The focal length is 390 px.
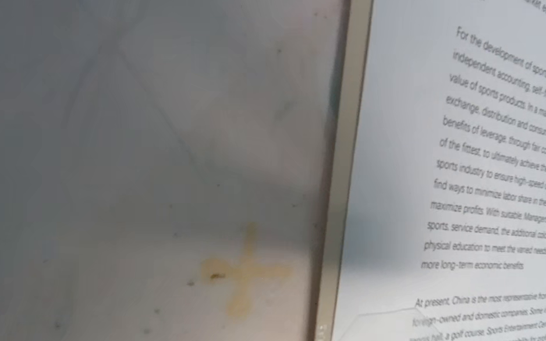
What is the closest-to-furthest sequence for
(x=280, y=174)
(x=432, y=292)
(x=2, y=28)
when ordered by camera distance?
(x=2, y=28) < (x=280, y=174) < (x=432, y=292)

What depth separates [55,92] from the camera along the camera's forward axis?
0.287 feet

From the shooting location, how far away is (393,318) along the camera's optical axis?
0.400 ft

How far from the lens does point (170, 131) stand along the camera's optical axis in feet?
0.312

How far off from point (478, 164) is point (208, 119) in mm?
93

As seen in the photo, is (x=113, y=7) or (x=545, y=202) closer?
(x=113, y=7)

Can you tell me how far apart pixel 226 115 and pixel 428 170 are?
0.067 metres

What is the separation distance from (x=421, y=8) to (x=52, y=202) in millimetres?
105

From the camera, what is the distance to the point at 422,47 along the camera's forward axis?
0.117 meters

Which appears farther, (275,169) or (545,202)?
(545,202)

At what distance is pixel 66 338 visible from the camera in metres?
0.088

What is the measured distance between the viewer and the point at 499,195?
135mm

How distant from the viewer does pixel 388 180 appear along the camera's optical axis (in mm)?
117

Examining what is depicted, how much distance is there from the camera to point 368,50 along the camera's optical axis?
11.1 centimetres

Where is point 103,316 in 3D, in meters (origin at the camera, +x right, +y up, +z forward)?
(-0.036, -0.030, 0.091)

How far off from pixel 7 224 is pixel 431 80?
112 mm

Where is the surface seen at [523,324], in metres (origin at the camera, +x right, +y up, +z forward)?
(0.108, -0.062, 0.146)

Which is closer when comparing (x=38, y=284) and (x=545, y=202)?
(x=38, y=284)

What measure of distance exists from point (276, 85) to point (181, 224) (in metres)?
0.039

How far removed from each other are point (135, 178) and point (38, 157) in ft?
0.055

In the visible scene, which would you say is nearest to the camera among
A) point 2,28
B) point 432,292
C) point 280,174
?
point 2,28

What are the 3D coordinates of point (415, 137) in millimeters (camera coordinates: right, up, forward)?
(45, 9, 119)

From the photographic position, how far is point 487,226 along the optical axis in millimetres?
135
